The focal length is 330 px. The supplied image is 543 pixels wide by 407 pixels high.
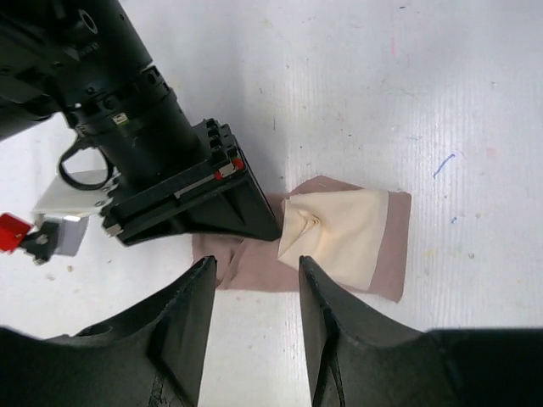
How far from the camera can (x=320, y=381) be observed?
0.084 metres

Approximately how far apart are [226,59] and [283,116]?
74mm

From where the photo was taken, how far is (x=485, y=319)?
254 mm

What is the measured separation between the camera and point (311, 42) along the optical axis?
0.277 metres

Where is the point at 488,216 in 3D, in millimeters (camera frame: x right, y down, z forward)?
(163, 8, 253)

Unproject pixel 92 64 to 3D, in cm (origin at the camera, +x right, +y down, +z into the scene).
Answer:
(-8.7, -6.7, 15.5)

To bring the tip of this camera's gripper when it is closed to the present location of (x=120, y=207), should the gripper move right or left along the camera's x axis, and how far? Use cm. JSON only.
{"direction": "left", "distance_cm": 8.4}

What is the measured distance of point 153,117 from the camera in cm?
17.7

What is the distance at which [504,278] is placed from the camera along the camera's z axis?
25.1cm

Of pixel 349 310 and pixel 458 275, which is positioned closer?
pixel 349 310

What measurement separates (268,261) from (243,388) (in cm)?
11.7

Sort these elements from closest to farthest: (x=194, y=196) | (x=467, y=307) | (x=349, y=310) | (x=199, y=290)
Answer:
(x=349, y=310) → (x=199, y=290) → (x=194, y=196) → (x=467, y=307)

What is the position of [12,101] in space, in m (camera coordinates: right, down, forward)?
(-0.126, -0.050, 0.155)

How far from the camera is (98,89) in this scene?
16.2 centimetres

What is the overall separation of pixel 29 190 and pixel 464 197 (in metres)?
0.407

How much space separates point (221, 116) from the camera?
29.3cm

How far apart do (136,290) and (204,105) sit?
18.4cm

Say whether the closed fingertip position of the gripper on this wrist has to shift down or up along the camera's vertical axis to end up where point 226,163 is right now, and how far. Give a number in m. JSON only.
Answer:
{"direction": "up", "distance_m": 0.049}

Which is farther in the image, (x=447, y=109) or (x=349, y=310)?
(x=447, y=109)

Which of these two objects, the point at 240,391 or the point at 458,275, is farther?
the point at 240,391

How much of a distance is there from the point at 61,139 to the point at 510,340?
38.6cm

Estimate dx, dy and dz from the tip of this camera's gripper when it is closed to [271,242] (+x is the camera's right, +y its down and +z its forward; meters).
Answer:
(0.004, 0.007, 0.135)

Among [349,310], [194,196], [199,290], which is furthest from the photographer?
[194,196]

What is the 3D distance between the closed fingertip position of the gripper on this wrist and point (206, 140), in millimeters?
93

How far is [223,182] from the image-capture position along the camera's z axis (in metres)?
0.198

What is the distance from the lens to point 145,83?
0.562 ft

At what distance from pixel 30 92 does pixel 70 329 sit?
0.265m
